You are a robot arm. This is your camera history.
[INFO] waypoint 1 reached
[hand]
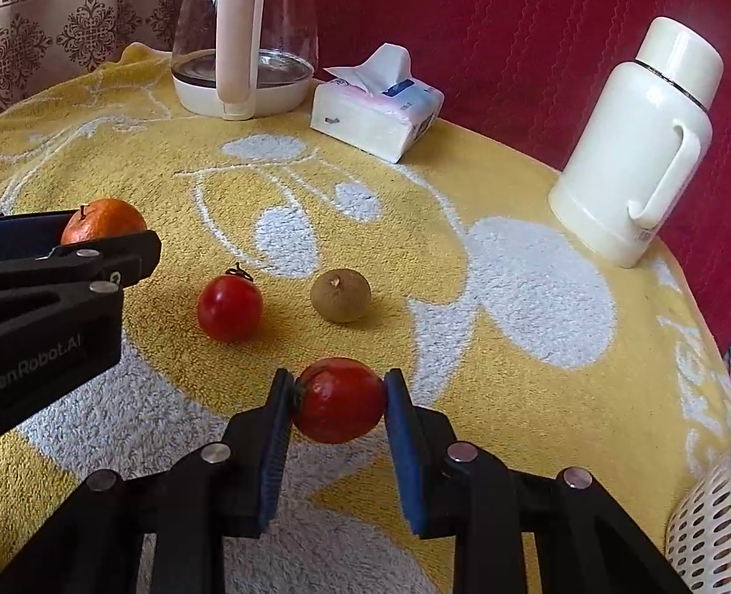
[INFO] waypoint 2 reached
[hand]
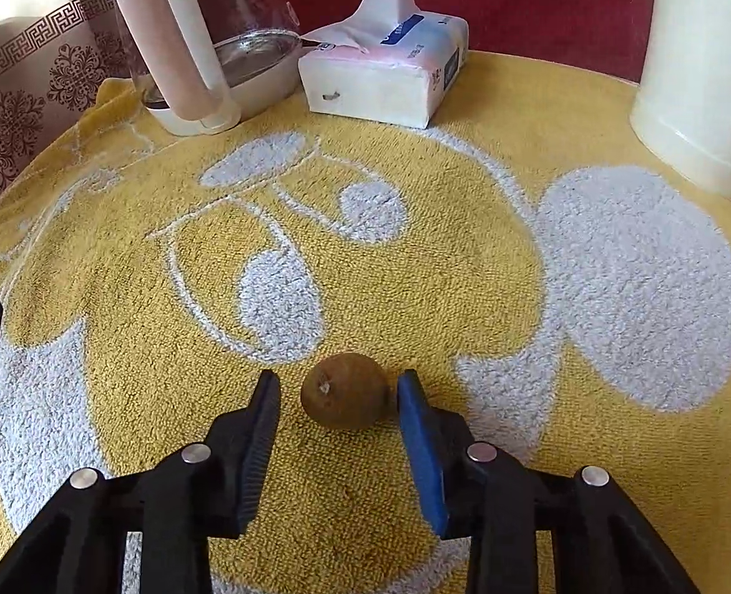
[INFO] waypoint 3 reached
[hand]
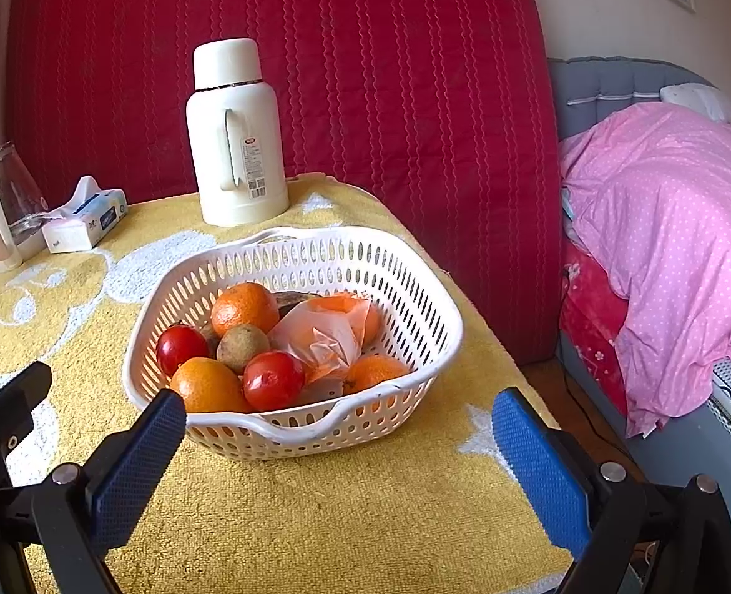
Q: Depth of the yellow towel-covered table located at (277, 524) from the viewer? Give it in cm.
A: The depth is 15.6 cm.
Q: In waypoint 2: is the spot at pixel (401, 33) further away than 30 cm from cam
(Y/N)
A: N.
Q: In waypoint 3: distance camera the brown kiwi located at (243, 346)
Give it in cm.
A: The camera is 17.7 cm from the brown kiwi located at (243, 346).
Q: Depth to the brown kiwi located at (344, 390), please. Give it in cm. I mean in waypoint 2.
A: Close to 11.3 cm.
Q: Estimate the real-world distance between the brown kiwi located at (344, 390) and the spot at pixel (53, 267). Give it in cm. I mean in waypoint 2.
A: Around 21.7 cm, point to point.
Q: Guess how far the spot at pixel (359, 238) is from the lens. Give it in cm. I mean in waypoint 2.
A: Its depth is about 16.9 cm.
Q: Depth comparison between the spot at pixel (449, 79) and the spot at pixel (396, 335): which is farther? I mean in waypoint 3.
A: The spot at pixel (449, 79) is further.
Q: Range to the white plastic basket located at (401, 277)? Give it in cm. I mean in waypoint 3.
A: Around 24.7 cm.
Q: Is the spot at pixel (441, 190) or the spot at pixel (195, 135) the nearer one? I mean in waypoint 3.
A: The spot at pixel (195, 135) is nearer the lens.
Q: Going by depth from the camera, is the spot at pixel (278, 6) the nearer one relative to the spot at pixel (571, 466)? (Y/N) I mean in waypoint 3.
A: N.
